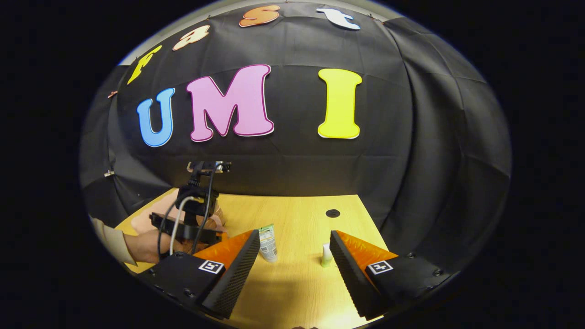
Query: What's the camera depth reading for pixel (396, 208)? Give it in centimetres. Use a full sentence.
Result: The picture puts pixel (396, 208) at a depth of 61.1 cm.
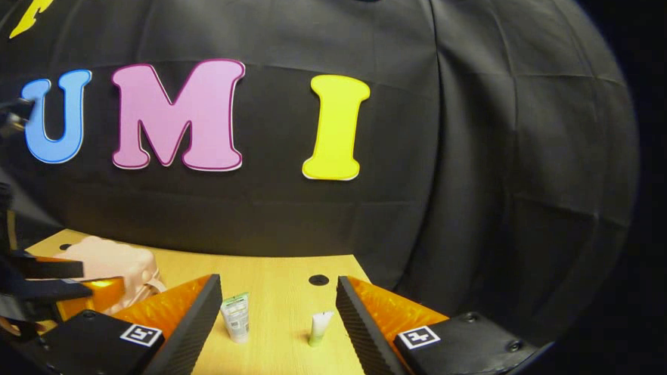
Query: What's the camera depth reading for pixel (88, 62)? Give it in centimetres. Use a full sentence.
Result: The picture puts pixel (88, 62) at a depth of 30.0 cm.
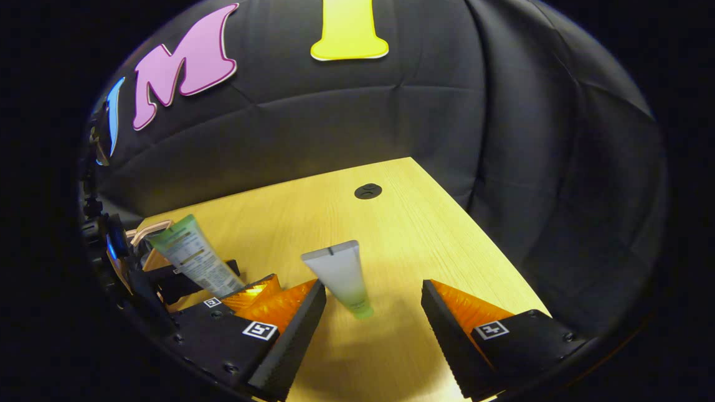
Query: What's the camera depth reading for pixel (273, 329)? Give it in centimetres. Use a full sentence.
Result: The picture puts pixel (273, 329) at a depth of 6.8 cm.
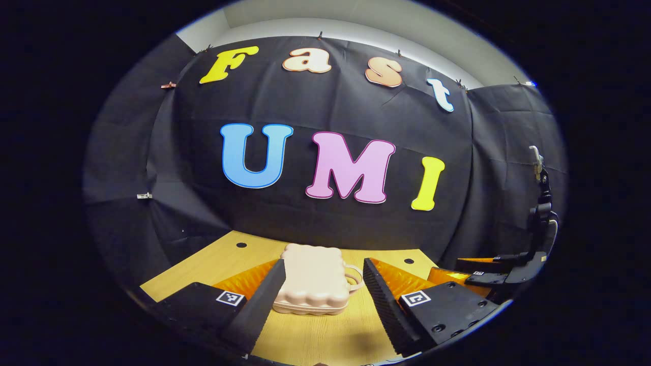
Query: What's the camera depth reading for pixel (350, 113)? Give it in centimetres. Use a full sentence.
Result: The picture puts pixel (350, 113) at a depth of 64.1 cm.
